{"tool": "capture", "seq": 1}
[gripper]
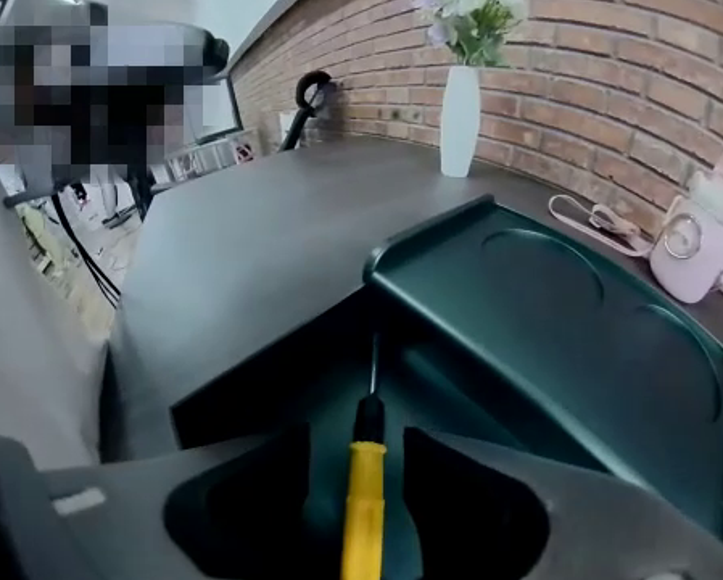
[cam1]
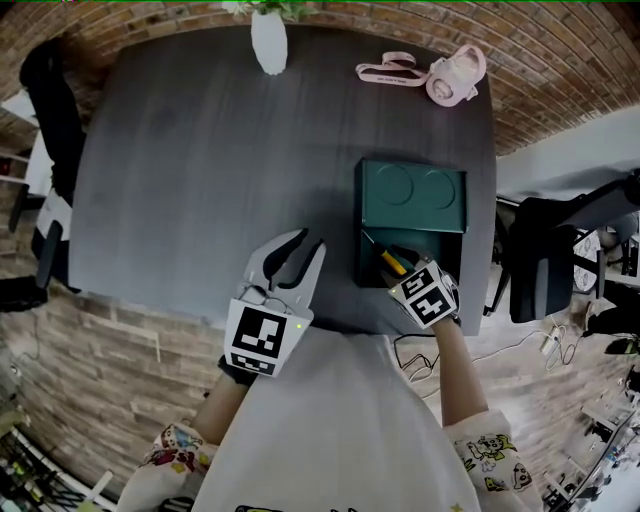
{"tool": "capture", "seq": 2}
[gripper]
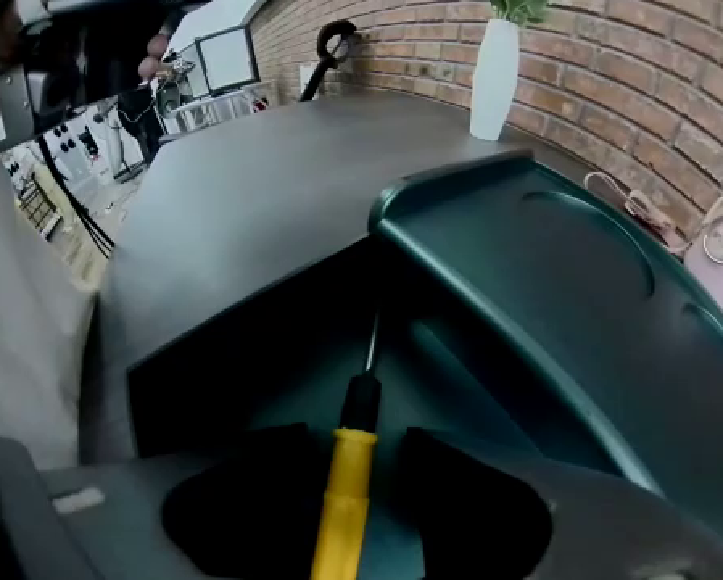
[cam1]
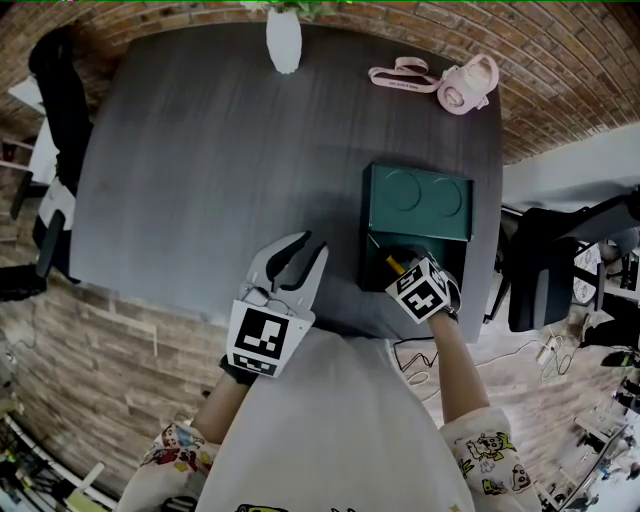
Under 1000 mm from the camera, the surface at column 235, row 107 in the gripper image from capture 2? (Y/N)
N
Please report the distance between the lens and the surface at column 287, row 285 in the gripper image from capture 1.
230 mm
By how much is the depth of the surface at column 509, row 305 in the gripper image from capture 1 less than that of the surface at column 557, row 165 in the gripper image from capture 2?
228 mm
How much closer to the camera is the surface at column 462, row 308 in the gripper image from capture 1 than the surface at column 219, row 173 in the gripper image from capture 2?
209 mm
